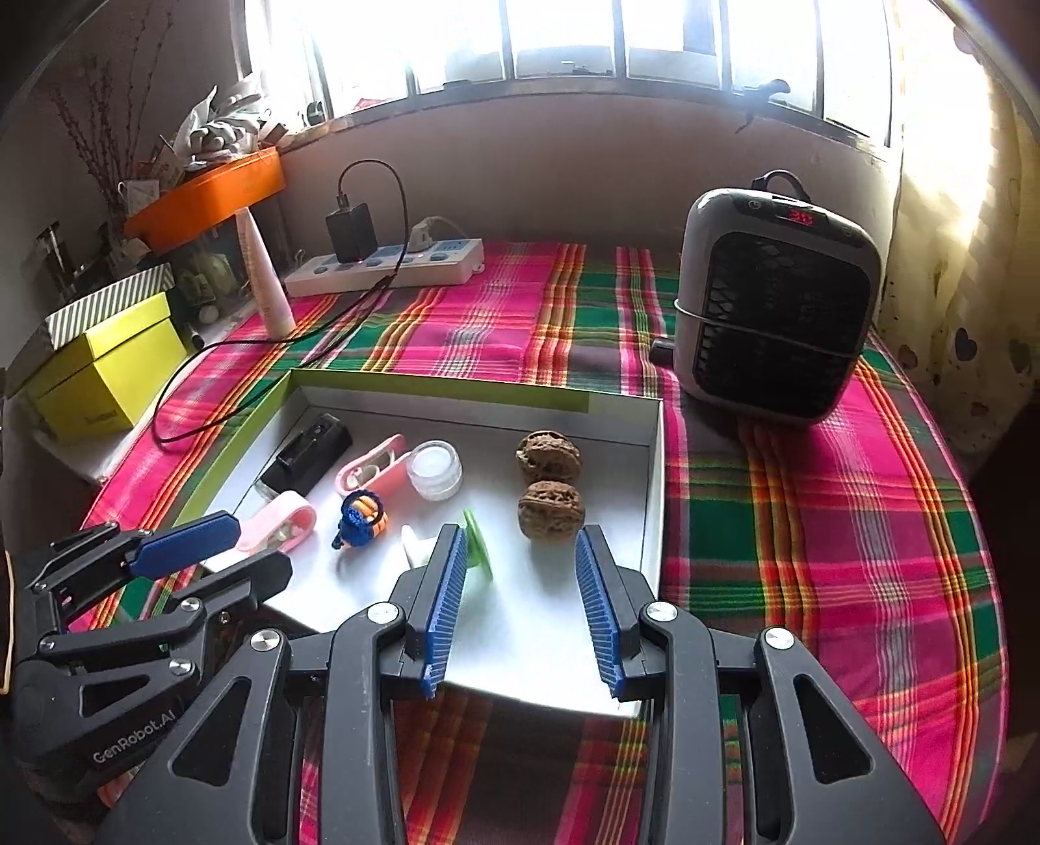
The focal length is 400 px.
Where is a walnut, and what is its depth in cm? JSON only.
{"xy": [550, 509], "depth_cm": 16.8}
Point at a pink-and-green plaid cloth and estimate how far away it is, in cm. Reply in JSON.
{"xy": [839, 532], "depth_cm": 16.0}
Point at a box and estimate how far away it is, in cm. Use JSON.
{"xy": [521, 632], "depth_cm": 15.3}
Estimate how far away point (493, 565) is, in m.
0.176
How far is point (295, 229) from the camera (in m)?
0.525
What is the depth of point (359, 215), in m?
0.389
